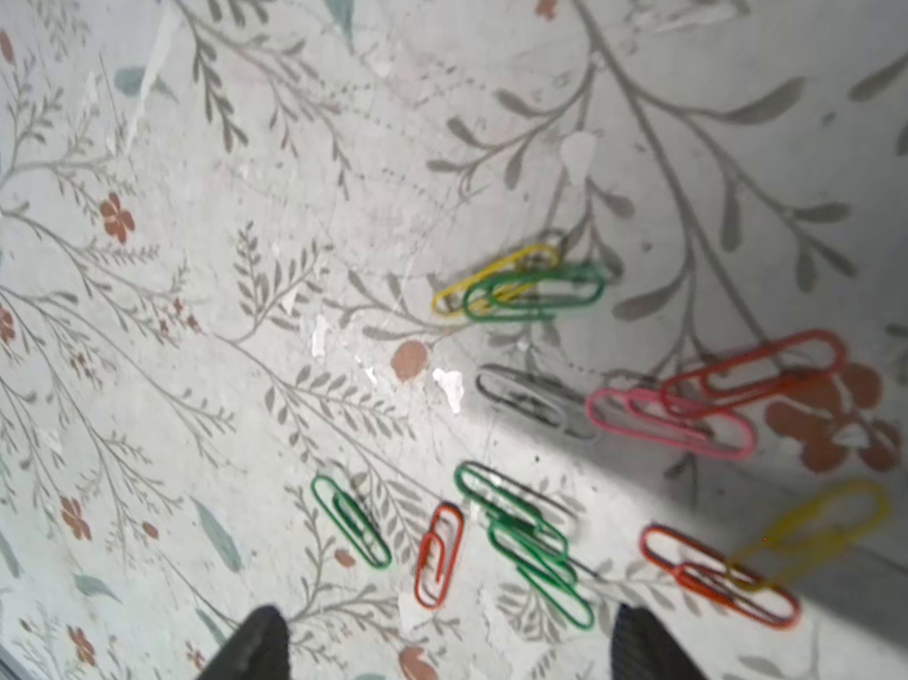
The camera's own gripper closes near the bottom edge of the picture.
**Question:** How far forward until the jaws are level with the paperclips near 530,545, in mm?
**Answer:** about 29 mm

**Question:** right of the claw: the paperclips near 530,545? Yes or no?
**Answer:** yes

